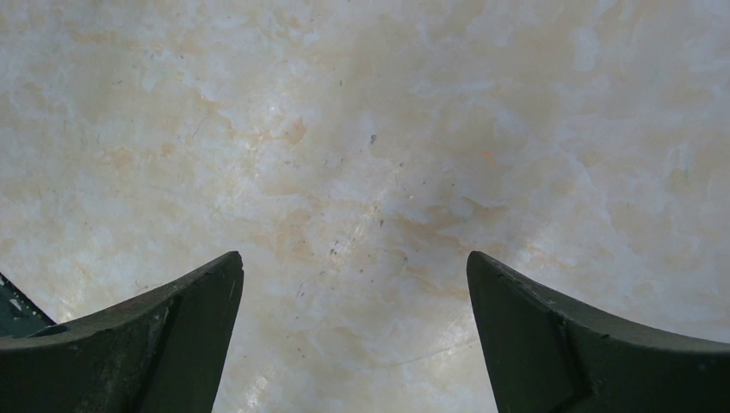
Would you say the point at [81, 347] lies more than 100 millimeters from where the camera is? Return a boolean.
false
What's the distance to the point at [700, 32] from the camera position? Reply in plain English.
Looks like 197 millimeters.
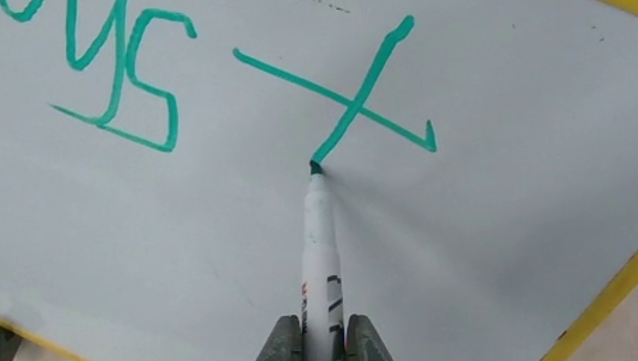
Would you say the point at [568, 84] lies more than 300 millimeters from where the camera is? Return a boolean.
false
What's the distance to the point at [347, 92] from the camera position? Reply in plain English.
Looks like 163 millimeters.
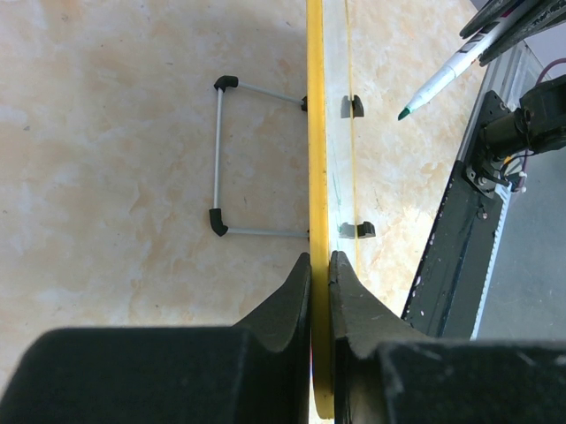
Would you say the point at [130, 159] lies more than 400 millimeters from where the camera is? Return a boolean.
false
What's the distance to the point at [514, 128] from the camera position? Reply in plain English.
Looks like 530 millimeters.
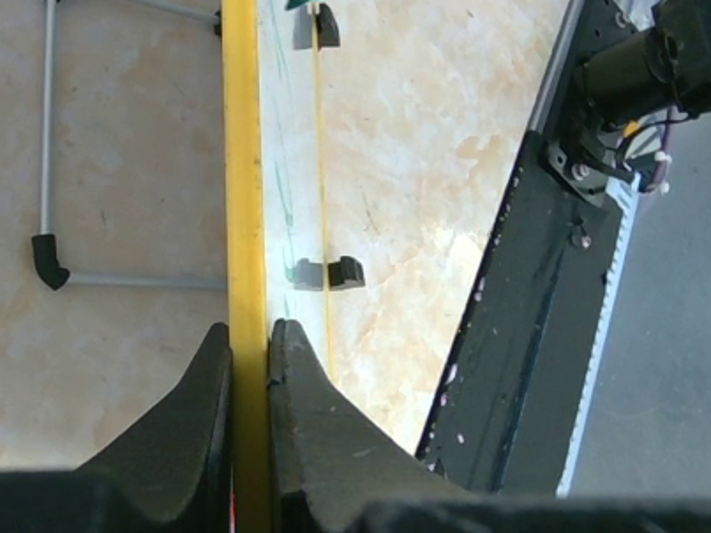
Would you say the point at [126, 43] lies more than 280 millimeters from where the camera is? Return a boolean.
true
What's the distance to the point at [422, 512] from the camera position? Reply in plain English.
Looks like 38 millimeters.
